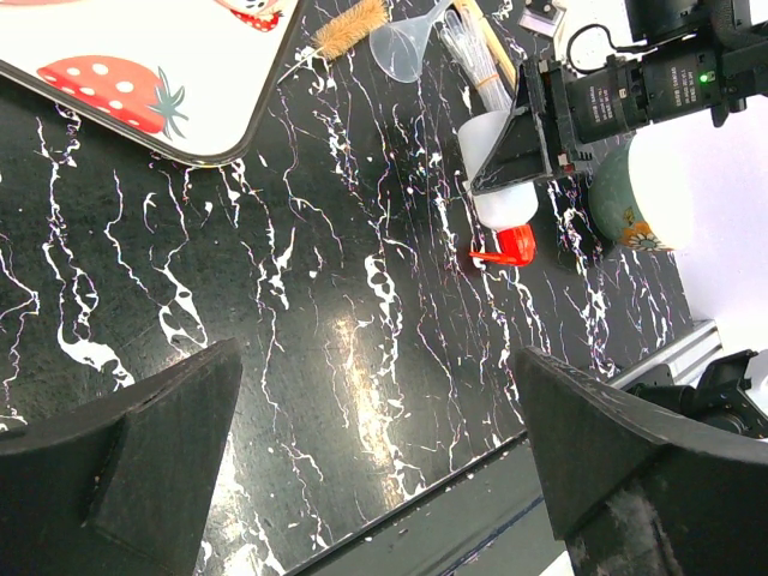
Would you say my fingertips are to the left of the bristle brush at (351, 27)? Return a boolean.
false
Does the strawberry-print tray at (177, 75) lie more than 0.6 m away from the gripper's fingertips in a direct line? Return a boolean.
false
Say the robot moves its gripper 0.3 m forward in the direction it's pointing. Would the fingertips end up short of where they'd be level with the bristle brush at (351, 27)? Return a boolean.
true
